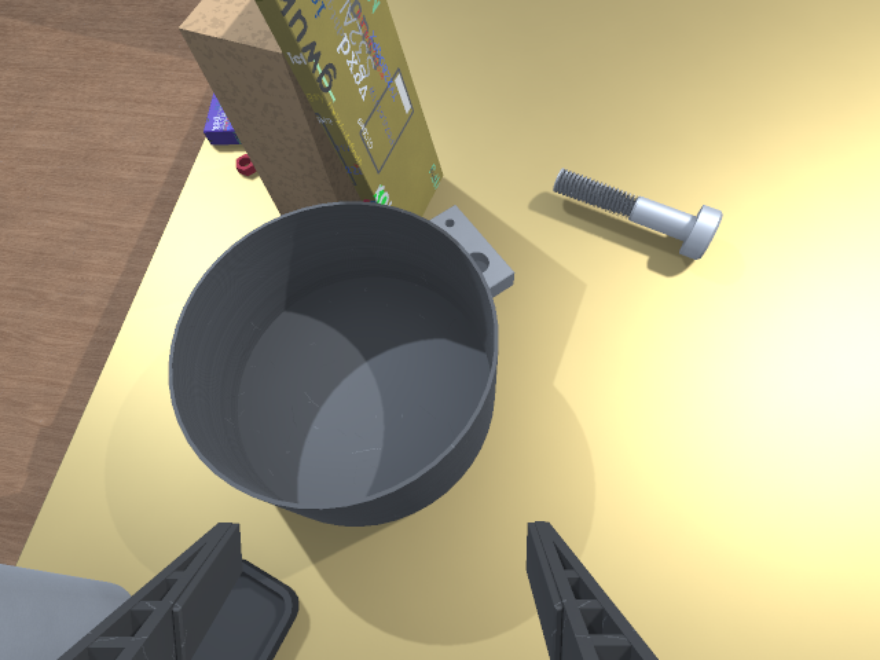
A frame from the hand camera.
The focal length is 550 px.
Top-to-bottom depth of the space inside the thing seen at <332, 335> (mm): 72
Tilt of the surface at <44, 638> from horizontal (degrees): 85
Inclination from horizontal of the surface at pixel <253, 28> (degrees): 0
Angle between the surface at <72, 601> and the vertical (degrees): 5
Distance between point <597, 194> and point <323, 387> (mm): 198
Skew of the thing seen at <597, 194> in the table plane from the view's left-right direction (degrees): 29
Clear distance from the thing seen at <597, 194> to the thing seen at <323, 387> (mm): 94
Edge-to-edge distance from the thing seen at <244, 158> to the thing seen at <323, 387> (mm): 108
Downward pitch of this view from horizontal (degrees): 65
